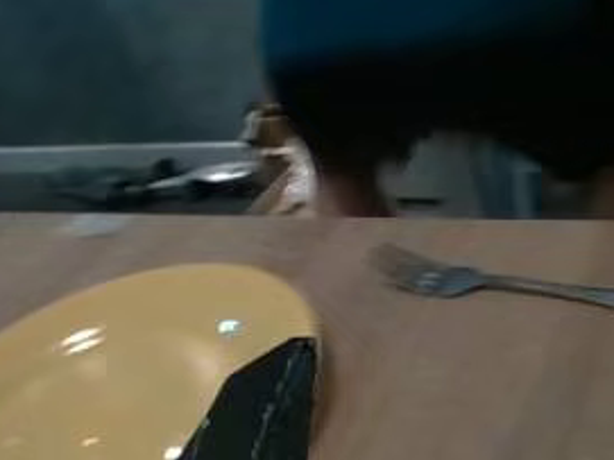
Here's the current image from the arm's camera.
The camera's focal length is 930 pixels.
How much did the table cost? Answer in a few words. Can't tell from the photo
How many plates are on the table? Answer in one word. One
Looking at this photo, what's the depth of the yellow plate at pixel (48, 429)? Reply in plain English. The yellow plate at pixel (48, 429) has a depth from the camera of 45 centimetres.
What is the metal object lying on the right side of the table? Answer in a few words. A fork
